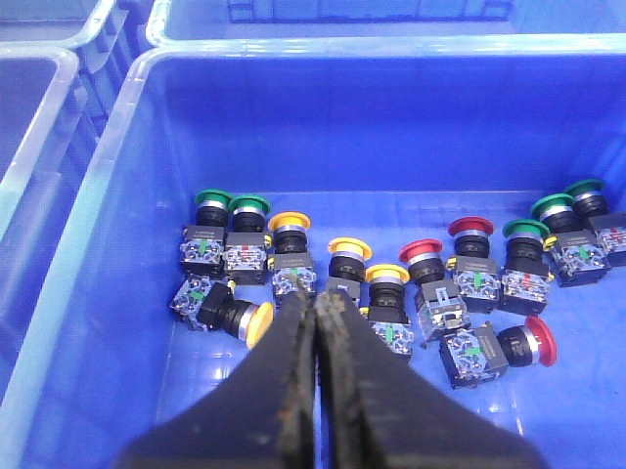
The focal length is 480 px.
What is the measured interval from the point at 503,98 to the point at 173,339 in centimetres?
32.9

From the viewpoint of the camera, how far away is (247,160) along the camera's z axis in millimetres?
439

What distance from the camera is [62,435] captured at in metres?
0.23

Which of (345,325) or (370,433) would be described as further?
(345,325)

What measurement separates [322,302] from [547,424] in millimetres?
323

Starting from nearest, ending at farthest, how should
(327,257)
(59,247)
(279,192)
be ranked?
1. (59,247)
2. (327,257)
3. (279,192)

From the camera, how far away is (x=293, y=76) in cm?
37.0

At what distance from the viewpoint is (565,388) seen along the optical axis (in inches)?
14.43

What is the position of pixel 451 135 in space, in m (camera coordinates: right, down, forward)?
(0.120, -0.068, 0.420)

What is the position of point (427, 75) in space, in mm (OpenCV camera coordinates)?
(88, -105, 370)

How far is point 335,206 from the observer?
468 mm

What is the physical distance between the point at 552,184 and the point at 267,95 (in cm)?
29.2

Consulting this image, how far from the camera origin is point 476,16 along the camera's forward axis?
671mm

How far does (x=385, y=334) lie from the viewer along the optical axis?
0.36m

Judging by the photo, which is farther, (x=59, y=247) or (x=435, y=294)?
(x=435, y=294)

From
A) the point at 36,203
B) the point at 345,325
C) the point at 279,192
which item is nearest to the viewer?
the point at 345,325

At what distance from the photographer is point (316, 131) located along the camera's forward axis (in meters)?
0.41

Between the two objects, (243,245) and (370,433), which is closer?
(370,433)

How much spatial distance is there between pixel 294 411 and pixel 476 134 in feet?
1.29

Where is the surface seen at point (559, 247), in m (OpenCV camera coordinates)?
(0.209, 0.030, 0.411)

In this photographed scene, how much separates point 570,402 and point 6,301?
15.05 inches

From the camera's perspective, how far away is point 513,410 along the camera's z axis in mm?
358

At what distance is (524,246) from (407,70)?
181mm
